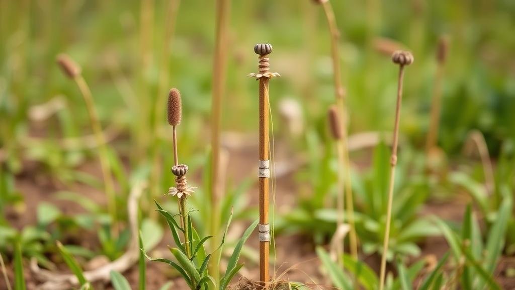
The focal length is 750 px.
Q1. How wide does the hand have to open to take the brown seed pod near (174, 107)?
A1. 0.4 in

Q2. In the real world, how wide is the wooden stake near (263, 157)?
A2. 0.3 in

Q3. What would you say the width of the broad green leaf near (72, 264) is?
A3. 0.4 in

